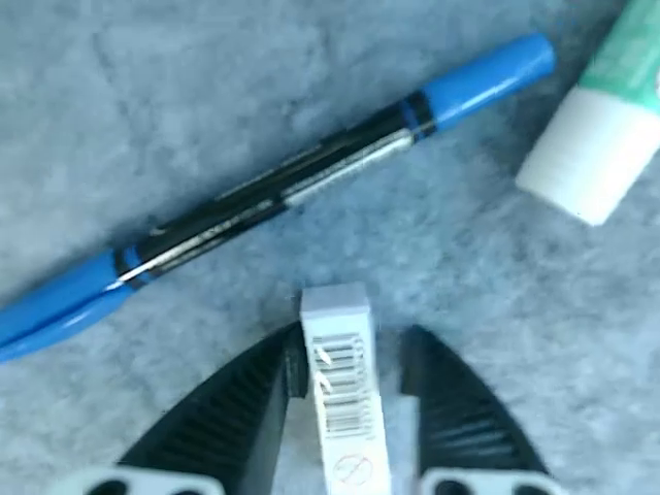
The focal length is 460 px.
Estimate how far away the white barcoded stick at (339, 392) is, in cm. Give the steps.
Physical span: about 1.5 cm
Edge pixels: (314, 396), (377, 387)
Span in the image = sqrt((377 - 314)^2 + (396 - 387)^2) = 64 px
Distance from the camera = focal length * physical span / span in the image = 460 * 1.5 / 64 = 10.8 cm
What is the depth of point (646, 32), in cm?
8.4
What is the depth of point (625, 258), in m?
0.11
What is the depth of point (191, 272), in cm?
11.1
